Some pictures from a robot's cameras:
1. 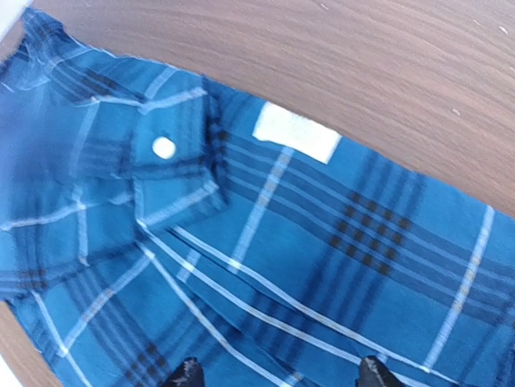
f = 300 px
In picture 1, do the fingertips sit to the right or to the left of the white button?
right
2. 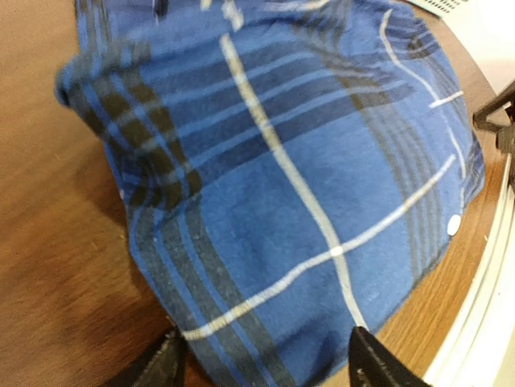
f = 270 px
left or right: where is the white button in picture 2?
right
